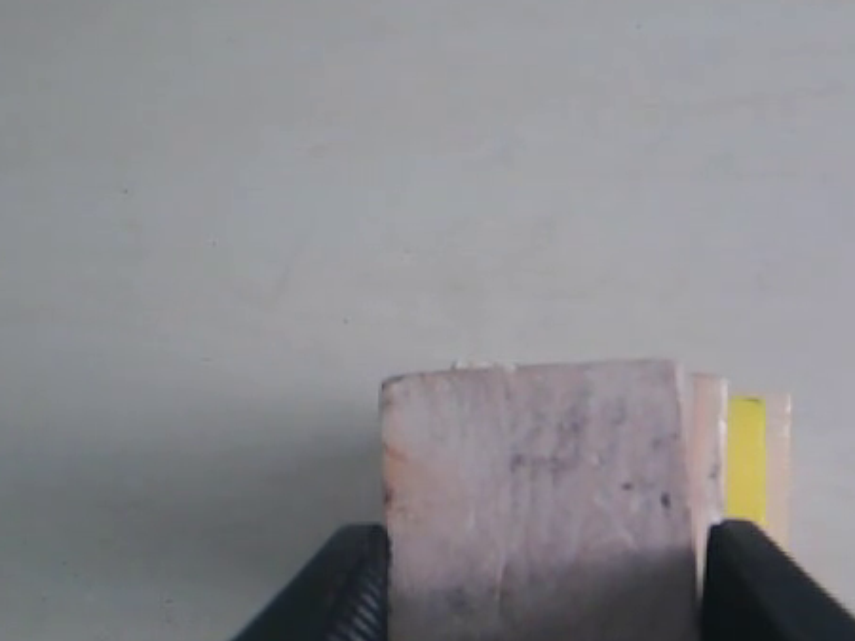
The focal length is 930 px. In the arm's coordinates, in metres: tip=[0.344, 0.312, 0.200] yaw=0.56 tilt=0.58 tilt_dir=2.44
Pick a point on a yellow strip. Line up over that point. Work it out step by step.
Yellow strip: at (747, 411)
Where the gripper would land: (546, 594)
Offset right in the image ≈ 0.031 m
Offset up in the image ≈ 0.032 m
Image right, in the arm's axes = (cos(yaw), sin(yaw)) = (cos(0.56), sin(0.56)) = (0.847, 0.531)
Image up, in the arm's axes = (-sin(yaw), cos(yaw)) = (-0.531, 0.847)
Move = offset right × image right + offset up × image up = 0.031 × (0.847, 0.531) + 0.032 × (-0.531, 0.847) = (0.009, 0.044) m
Target = tip + move = (0.344, 0.312) + (0.009, 0.044) = (0.353, 0.356) m
Distance to move = √(0.009² + 0.044²) = 0.045 m
Lined up already (within 0.02 m)? 0.045 ≥ 0.02, so no
